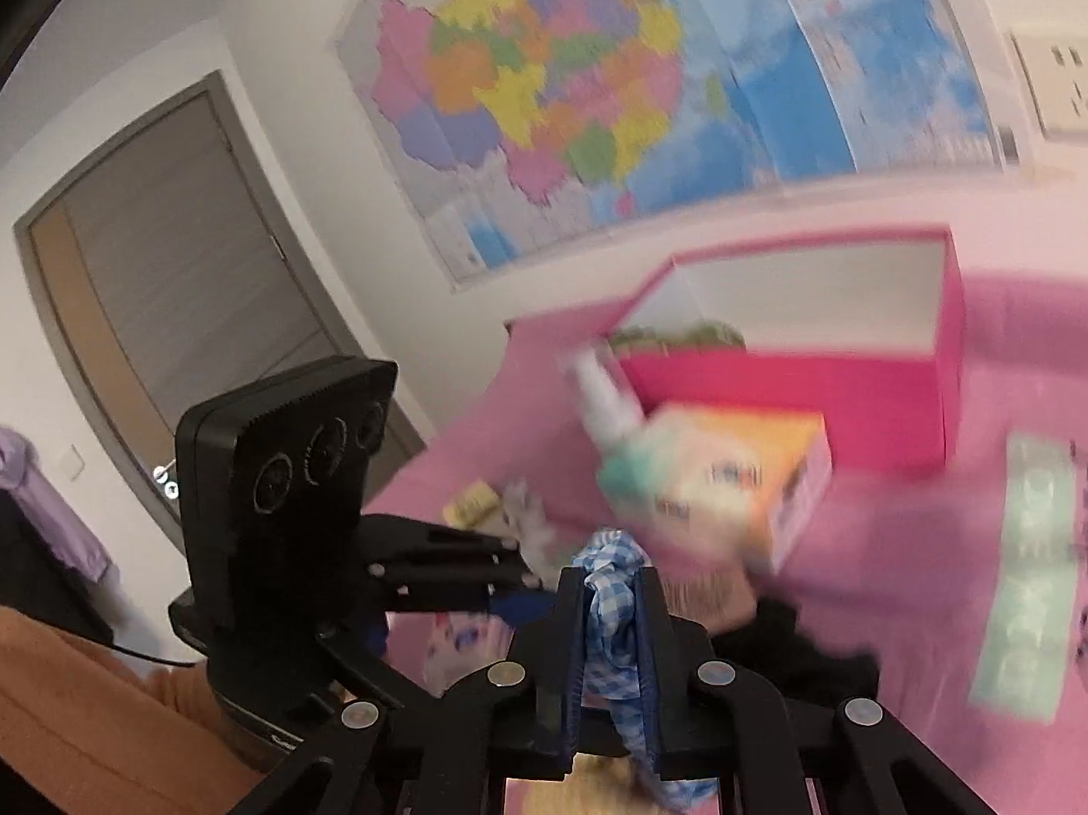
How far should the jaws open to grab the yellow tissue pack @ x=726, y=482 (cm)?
9.3cm, roughly.
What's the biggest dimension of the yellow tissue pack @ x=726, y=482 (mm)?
Best guess, 136mm.
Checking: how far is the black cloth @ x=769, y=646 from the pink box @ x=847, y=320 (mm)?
Around 323mm.
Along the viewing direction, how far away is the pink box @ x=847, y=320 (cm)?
It's 38.7cm away.
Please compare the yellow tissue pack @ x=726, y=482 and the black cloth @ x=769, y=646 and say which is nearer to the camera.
The black cloth sits closer.
